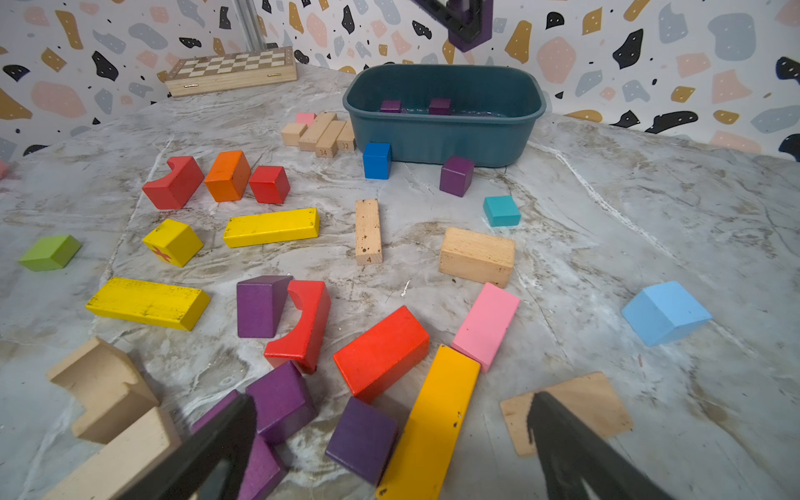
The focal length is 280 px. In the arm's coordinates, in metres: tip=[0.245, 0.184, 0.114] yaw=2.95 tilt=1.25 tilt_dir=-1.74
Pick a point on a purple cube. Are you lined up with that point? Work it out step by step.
Purple cube: pixel (365, 434)
Going straight down, the gripper lands at: (403, 463)
Error right in the picture ≈ -0.020 m
Error up in the picture ≈ 0.009 m
Picture right, in the arm's axes = (cos(yaw), sin(yaw)) = (cos(2.95), sin(2.95)) = (-0.982, 0.190)
Picture up, in the arm's axes = (-sin(yaw), cos(yaw)) = (-0.190, -0.982)
Move = error right × picture right + error up × picture up = -0.020 × (-0.982, 0.190) + 0.009 × (-0.190, -0.982) = (0.018, -0.013) m
Goal = tip + move = (0.245, 0.184) + (0.018, -0.013) = (0.263, 0.171) m
Distance to move = √(0.018² + (-0.013)²) = 0.022 m
Lined up (within 0.02 m)? 0.022 ≥ 0.02, so no
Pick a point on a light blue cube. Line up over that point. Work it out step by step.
Light blue cube: pixel (662, 313)
Going straight down, the gripper lands at: (403, 463)
Error right in the picture ≈ 0.178 m
Error up in the picture ≈ 0.075 m
Picture right, in the arm's axes = (cos(yaw), sin(yaw)) = (cos(2.95), sin(2.95)) = (-0.982, 0.190)
Picture up, in the arm's axes = (-sin(yaw), cos(yaw)) = (-0.190, -0.982)
Move = error right × picture right + error up × picture up = 0.178 × (-0.982, 0.190) + 0.075 × (-0.190, -0.982) = (-0.189, -0.040) m
Goal = tip + move = (0.245, 0.184) + (-0.189, -0.040) = (0.056, 0.144) m
Distance to move = √((-0.189)² + (-0.040)²) = 0.193 m
Lined up before the move (within 0.02 m)? 0.193 ≥ 0.02, so no
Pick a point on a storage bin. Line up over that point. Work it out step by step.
Storage bin: pixel (496, 94)
Going straight down, the gripper lands at: (403, 463)
Error right in the picture ≈ 0.144 m
Error up in the picture ≈ 0.418 m
Picture right, in the arm's axes = (cos(yaw), sin(yaw)) = (cos(2.95), sin(2.95)) = (-0.982, 0.190)
Picture up, in the arm's axes = (-sin(yaw), cos(yaw)) = (-0.190, -0.982)
Move = error right × picture right + error up × picture up = 0.144 × (-0.982, 0.190) + 0.418 × (-0.190, -0.982) = (-0.221, -0.383) m
Goal = tip + move = (0.245, 0.184) + (-0.221, -0.383) = (0.024, -0.199) m
Distance to move = √((-0.221)² + (-0.383)²) = 0.442 m
Lined up before the move (within 0.02 m)? 0.442 ≥ 0.02, so no
